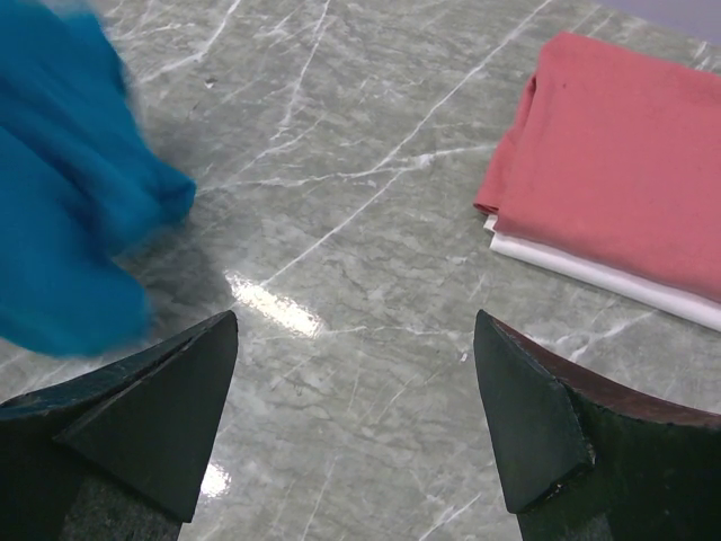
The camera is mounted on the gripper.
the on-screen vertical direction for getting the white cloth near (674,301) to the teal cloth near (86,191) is up
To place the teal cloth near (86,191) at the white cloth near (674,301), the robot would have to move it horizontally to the right in the image.
